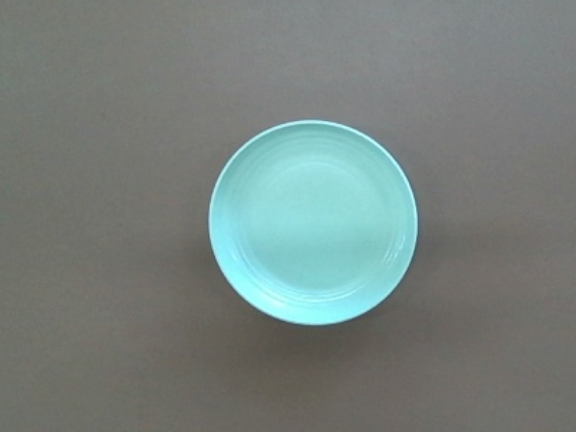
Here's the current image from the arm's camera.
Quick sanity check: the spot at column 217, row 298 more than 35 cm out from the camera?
Yes
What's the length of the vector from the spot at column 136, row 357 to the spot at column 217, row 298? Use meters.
Close to 0.109 m.
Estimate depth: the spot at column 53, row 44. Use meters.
Roughly 0.548 m from the viewpoint.
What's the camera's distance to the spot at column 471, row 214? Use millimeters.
529 mm from the camera.
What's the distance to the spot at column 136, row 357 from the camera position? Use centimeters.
Somewhere near 59.2 cm.
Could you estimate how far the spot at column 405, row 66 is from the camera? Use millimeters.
About 513 mm from the camera.
